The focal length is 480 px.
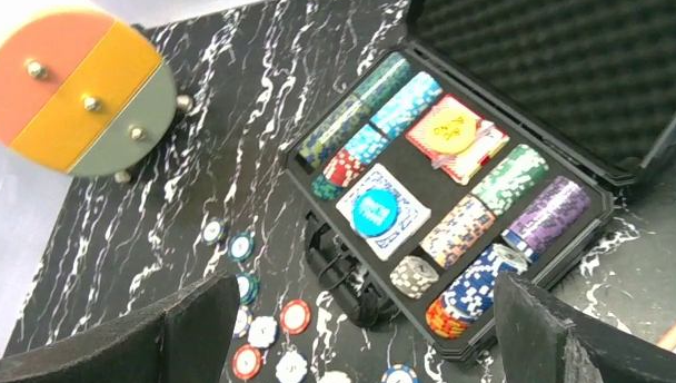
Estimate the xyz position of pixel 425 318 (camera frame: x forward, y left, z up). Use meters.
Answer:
(0.435, -0.081, -0.118)

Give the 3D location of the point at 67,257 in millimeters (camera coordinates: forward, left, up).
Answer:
(825, 438, -110)

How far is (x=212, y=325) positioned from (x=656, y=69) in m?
0.41

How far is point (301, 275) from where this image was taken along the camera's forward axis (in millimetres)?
586

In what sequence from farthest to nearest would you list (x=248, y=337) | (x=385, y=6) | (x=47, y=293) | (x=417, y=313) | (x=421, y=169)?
(x=47, y=293), (x=385, y=6), (x=248, y=337), (x=421, y=169), (x=417, y=313)

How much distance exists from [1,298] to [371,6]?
0.77 meters

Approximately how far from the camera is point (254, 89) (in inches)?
30.35

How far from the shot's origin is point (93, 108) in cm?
71.1

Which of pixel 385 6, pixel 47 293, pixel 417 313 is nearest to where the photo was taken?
pixel 417 313

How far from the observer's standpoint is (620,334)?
86 millimetres

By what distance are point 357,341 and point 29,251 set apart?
665 mm

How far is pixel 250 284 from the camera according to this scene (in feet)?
2.00

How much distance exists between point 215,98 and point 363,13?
0.892 ft

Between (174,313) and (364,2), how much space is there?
0.70 m

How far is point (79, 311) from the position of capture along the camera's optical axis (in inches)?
29.78

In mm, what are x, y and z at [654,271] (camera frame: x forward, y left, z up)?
(400, -284, -71)

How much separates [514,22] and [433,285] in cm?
27.5

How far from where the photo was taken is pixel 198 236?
69.8 cm

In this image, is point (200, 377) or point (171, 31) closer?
point (200, 377)

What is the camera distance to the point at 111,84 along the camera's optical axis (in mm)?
714

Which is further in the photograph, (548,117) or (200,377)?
(548,117)

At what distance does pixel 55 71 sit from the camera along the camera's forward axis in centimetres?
66.9

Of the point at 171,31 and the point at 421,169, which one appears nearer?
the point at 421,169
